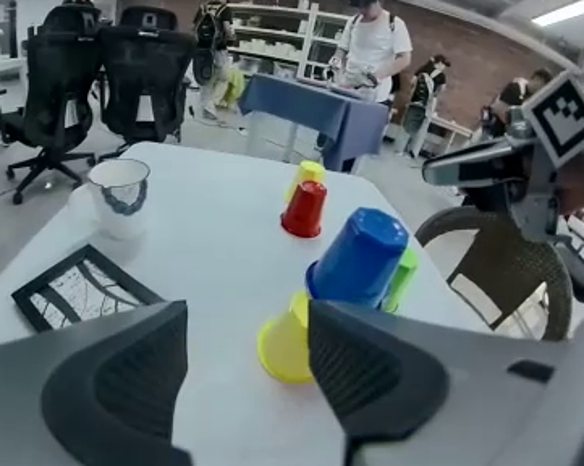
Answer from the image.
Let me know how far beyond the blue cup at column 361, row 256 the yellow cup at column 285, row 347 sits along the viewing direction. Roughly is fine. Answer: About 39mm
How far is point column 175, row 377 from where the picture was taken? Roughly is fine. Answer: About 87mm
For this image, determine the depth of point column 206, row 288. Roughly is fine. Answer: About 278mm
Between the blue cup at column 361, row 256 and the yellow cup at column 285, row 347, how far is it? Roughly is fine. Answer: About 106mm
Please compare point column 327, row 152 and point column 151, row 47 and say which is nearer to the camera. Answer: Point column 151, row 47
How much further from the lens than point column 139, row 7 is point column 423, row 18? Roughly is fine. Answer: About 2295mm
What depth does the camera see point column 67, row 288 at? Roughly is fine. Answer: About 198mm
